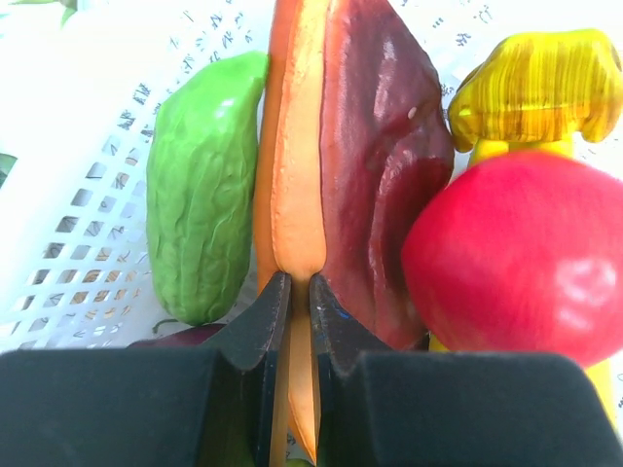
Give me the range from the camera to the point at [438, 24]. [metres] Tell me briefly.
From the viewpoint of this photo, the point at [438, 24] is 0.169 m away.

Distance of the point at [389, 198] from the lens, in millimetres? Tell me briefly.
From where the picture was taken, the point at [389, 198] is about 149 mm away.

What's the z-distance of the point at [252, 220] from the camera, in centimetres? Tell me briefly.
The range from the camera to the point at [252, 220] is 15.5 cm.

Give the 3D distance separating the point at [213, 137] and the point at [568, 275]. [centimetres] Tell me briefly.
distance from the point at [213, 137] to the point at [568, 275] is roughly 11.6 cm

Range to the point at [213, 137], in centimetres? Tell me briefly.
From the viewpoint of this photo, the point at [213, 137] is 12.6 cm away.

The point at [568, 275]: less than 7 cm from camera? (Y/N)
N.

